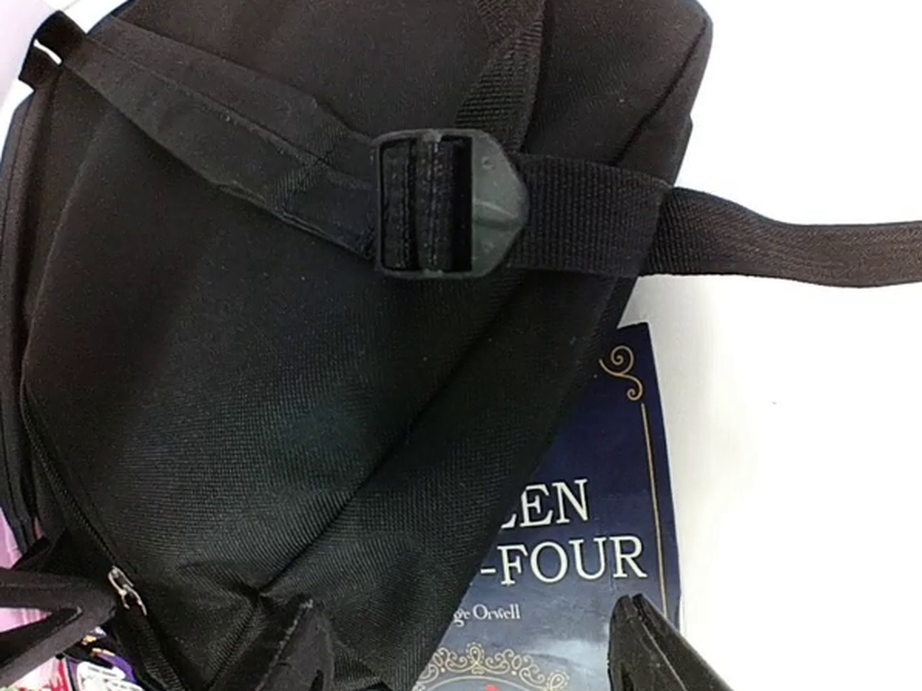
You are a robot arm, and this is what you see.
Q1. Sweeping the gripper from the image's right edge toward its left edge, which object does it meet first, the black strap at pixel <275, 151> or the blue notebook at pixel <588, 539>?
A1. the blue notebook

Q2. Which side edge of the image is the bag at pixel <316, 222> close to, right or left?
A2. left

Q3. If someone said the blue notebook at pixel <588, 539> is to the right of the black strap at pixel <275, 151> in this photo, would they be wrong?
A3. no

